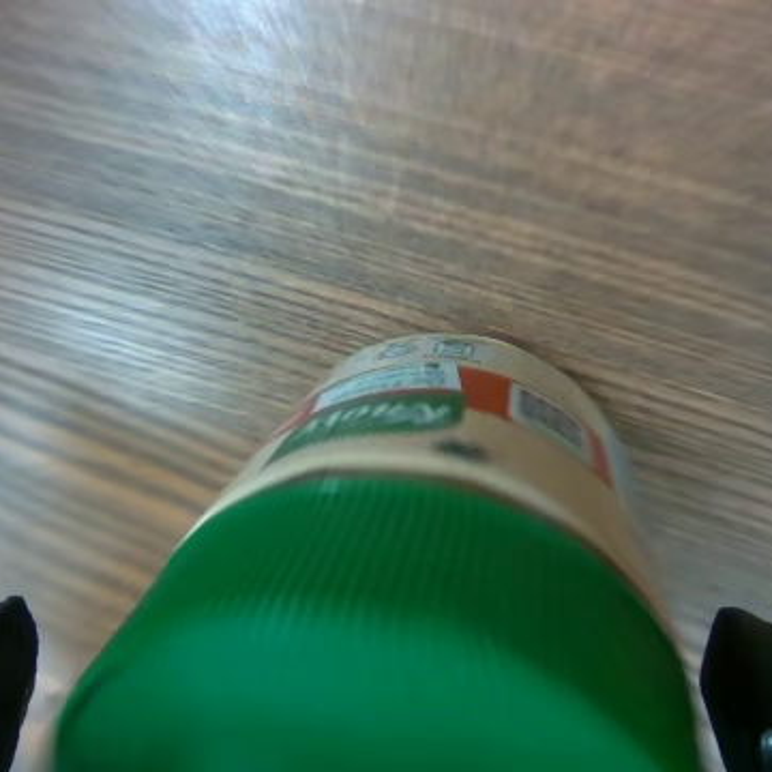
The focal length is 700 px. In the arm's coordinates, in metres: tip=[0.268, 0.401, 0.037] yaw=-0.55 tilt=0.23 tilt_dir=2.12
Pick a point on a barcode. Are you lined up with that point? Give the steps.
Barcode: pixel (539, 414)
Spot straight below the gripper: (419, 478)
Gap right in the picture ≈ 0.021 m
Gap up in the picture ≈ 0.028 m
Picture right, in the arm's axes = (cos(yaw), sin(yaw)) = (cos(-0.55), sin(-0.55)) = (0.853, -0.523)
Picture up, in the arm's axes = (-sin(yaw), cos(yaw)) = (0.523, 0.853)
Move = gap right × picture right + gap up × picture up = 0.021 × (0.853, -0.523) + 0.028 × (0.523, 0.853) = (0.033, 0.013) m
Target = tip + move = (0.268, 0.401) + (0.033, 0.013) = (0.301, 0.414) m
Length of the move = √(0.033² + 0.013²) = 0.035 m
Lined up (within 0.02 m)? 0.035 ≥ 0.02, so no
